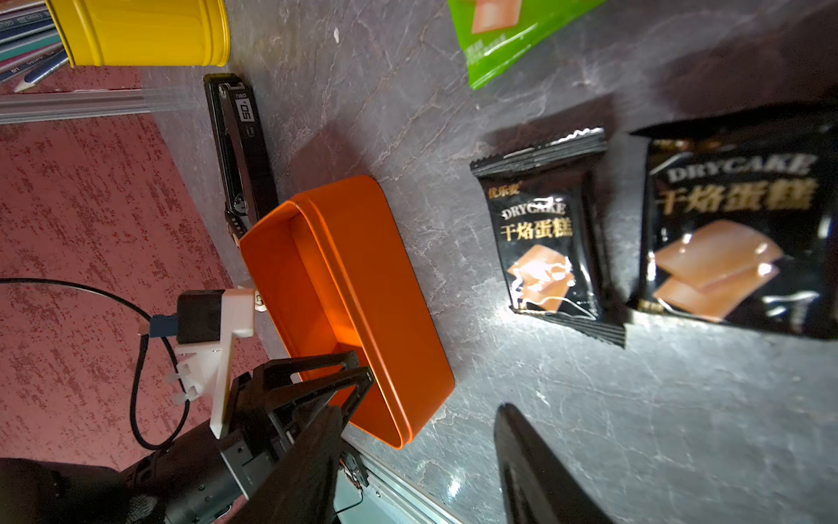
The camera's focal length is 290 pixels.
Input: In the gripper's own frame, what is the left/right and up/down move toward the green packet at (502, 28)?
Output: 32 millimeters to the right, 110 millimeters up
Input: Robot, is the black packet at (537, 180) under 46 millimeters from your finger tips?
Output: no
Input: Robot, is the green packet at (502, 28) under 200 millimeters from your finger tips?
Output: yes
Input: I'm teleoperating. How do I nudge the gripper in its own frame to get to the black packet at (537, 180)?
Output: 50 millimeters to the right, 60 millimeters up, 60 millimeters forward
